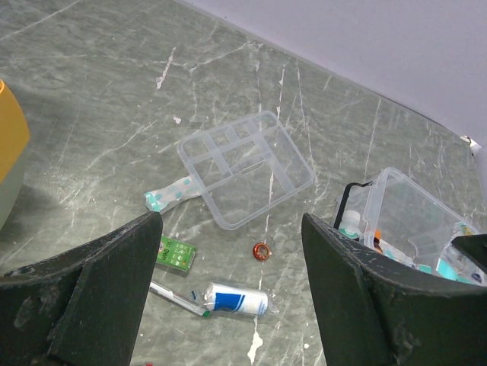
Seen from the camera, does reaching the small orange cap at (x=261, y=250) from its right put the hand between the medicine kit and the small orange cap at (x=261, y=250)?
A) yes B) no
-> A)
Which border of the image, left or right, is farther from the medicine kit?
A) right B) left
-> B)
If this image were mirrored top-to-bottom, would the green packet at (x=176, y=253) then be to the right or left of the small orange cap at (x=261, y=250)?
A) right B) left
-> B)
